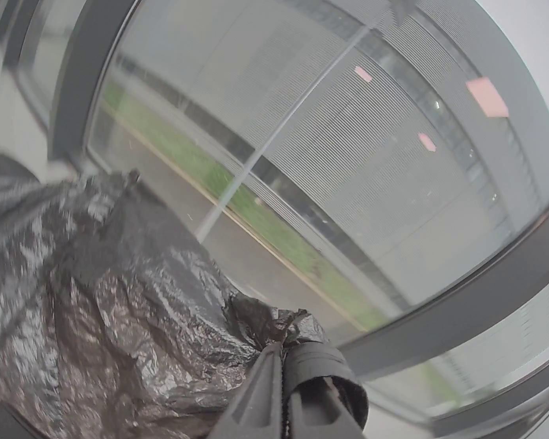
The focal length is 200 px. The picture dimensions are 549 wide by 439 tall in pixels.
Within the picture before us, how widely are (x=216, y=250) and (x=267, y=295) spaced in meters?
0.242

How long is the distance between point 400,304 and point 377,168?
0.455m

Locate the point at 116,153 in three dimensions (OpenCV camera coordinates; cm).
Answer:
(-55.9, -24.5, 60.8)

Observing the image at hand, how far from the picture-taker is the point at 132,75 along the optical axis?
484 mm

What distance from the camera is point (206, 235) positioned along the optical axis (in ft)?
2.146

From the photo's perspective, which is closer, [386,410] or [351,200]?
[351,200]

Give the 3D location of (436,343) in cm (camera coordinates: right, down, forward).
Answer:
(47.6, 35.1, 42.4)

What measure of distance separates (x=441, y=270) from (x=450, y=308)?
12.6cm

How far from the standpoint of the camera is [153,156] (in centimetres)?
60.3

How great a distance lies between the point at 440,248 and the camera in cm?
48.5

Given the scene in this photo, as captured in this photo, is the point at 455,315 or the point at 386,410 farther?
the point at 386,410

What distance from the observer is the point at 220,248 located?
0.662m

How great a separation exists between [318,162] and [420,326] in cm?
60.7

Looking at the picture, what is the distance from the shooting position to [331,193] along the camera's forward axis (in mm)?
517

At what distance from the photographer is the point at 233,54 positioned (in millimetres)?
434

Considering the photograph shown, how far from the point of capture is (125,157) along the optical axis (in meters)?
0.605

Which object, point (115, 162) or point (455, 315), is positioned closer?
point (455, 315)

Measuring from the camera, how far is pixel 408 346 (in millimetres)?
496

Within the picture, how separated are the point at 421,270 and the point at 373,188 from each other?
30.4cm

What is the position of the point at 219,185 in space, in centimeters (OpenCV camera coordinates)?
(-16.3, -10.3, 60.3)

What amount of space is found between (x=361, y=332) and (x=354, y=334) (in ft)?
0.096
